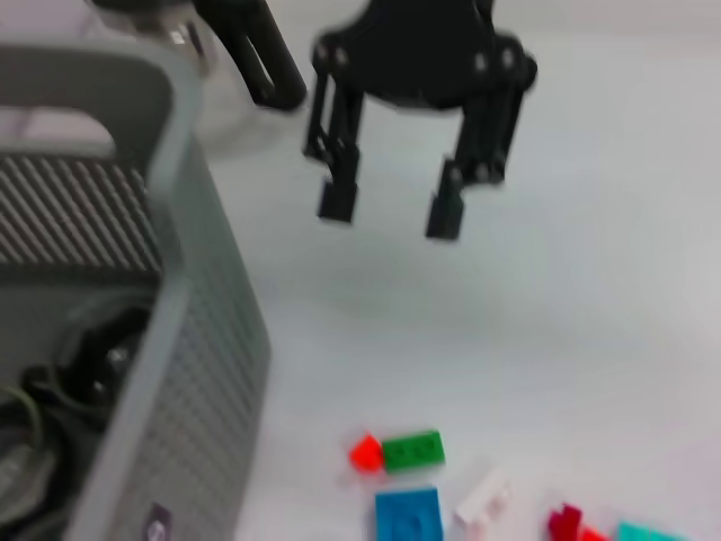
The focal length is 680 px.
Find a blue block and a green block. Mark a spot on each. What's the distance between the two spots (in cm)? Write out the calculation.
Blue block: at (407, 515), depth ≈ 33.8 cm
Green block: at (419, 450), depth ≈ 35.6 cm
Gap across the image ≈ 2.8 cm
Depth gap = 35.6 − 33.8 = 1.8 cm
Distance = √(gap across the image² + depth gap²) = √(2.8² + 1.8²) = 3.3 cm
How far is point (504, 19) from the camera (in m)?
0.56
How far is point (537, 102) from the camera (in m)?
0.51
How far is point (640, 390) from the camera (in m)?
0.37
